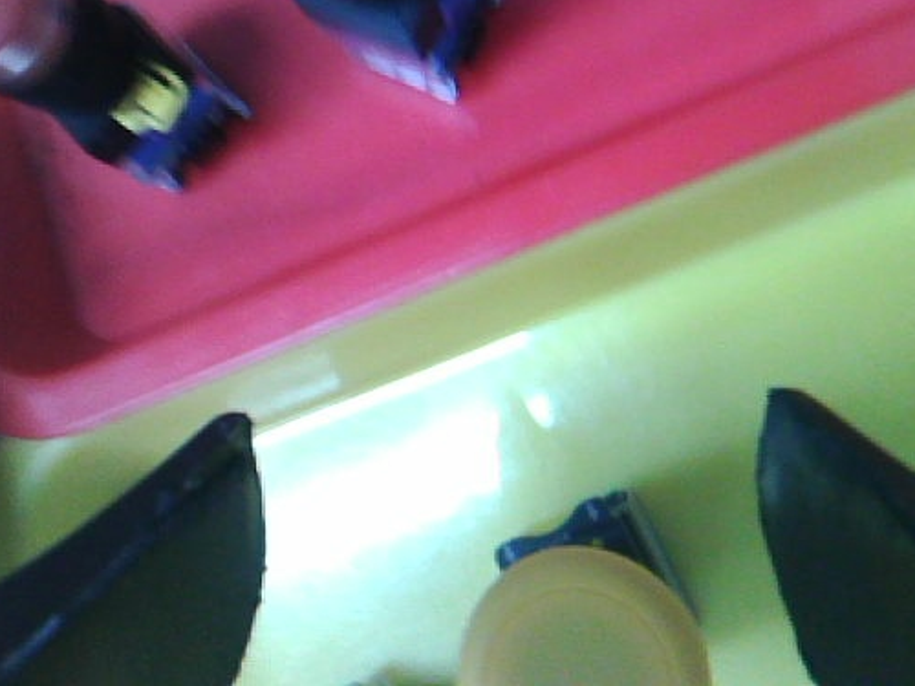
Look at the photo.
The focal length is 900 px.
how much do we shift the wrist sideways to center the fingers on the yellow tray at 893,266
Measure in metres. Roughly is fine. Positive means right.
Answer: +0.09
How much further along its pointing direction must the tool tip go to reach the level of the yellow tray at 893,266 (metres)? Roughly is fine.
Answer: 0.09
